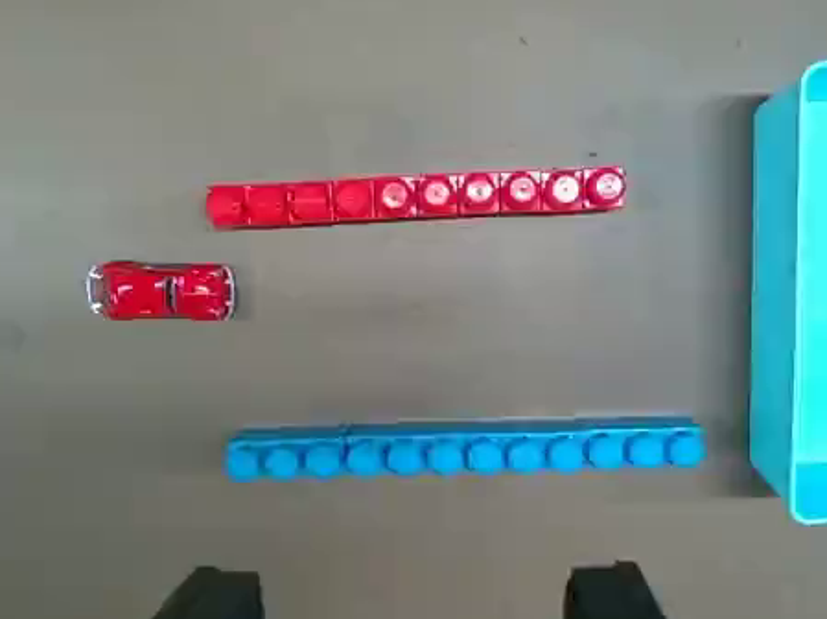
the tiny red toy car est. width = 4 centimeters
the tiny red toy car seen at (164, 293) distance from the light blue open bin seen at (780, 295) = 47 centimeters
